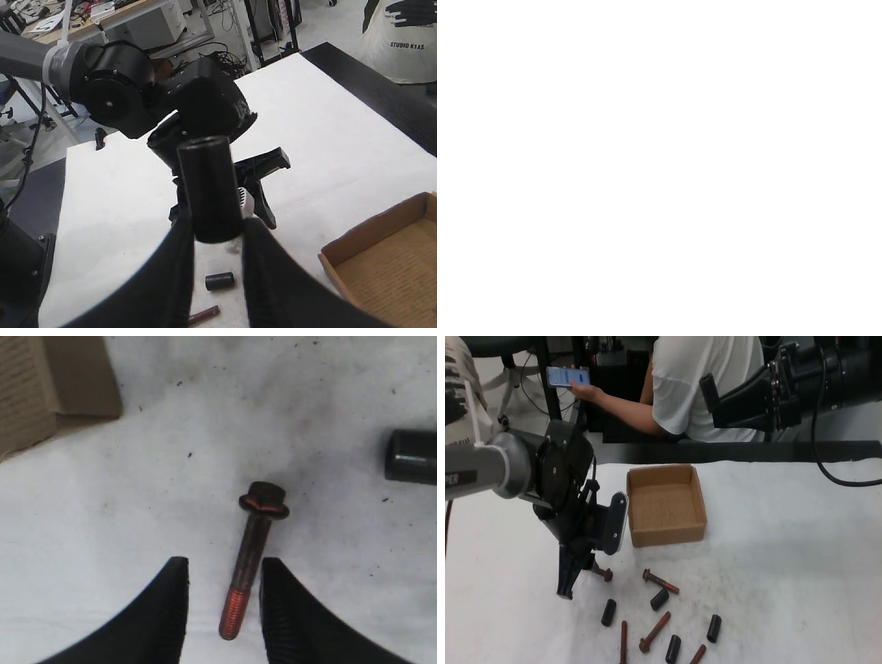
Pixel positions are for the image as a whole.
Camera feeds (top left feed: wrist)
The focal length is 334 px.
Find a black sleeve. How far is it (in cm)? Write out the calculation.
Position in the image: (208, 180)
Opposite edges: (201, 137), (221, 242)
Size in the image = √((221 - 201)² + (242 - 137)²) = 107 px
Actual size ≈ 3.5 cm
Distance from the camera = focal length · actual size / size in the image = 334 · 3.5 / 107 = 10.9 cm
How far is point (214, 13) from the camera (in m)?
3.370
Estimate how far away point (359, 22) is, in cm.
226.2
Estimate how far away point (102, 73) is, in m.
0.304
